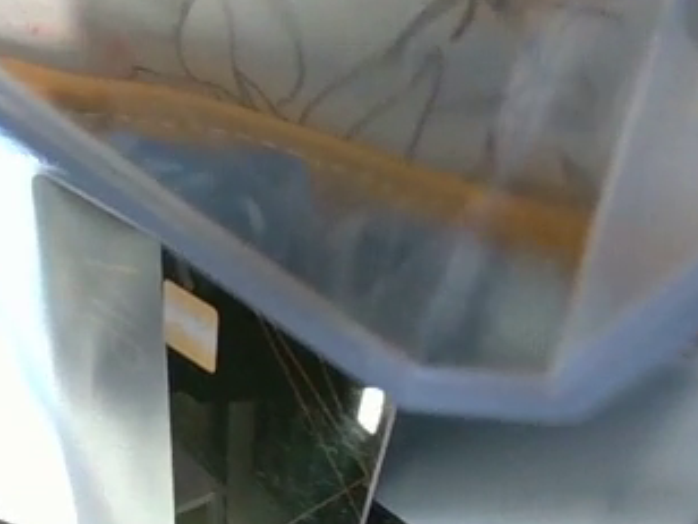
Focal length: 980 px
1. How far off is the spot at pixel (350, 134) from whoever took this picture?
11.4 centimeters
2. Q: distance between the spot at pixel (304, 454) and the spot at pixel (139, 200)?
3.9 centimeters
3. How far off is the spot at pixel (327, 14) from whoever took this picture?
10.6 centimeters
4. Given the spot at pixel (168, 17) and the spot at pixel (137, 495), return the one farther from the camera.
the spot at pixel (137, 495)
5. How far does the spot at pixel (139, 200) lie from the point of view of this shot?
11.9 centimeters
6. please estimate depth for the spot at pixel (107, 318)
13.1 centimeters
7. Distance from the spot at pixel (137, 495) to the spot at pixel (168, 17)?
7.6 centimeters
